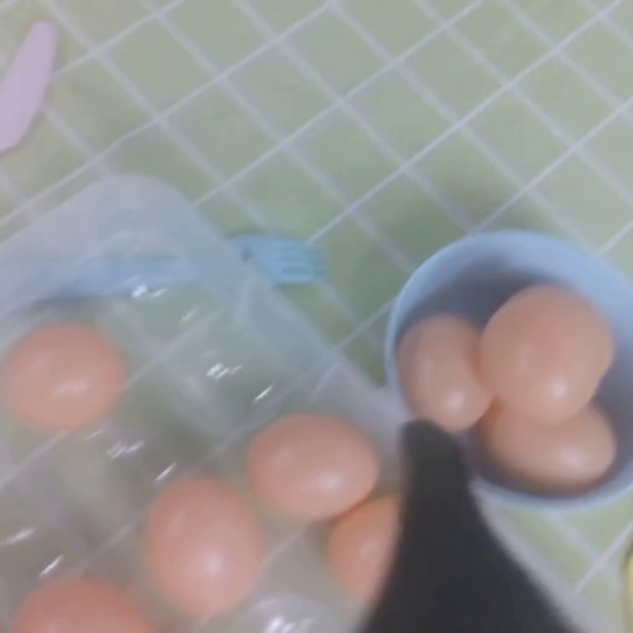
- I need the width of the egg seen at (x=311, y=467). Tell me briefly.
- 1.8 inches, roughly.
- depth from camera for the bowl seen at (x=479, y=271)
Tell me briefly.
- About 13.9 inches from the camera.
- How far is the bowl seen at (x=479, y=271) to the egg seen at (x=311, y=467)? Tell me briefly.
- roughly 4.7 inches
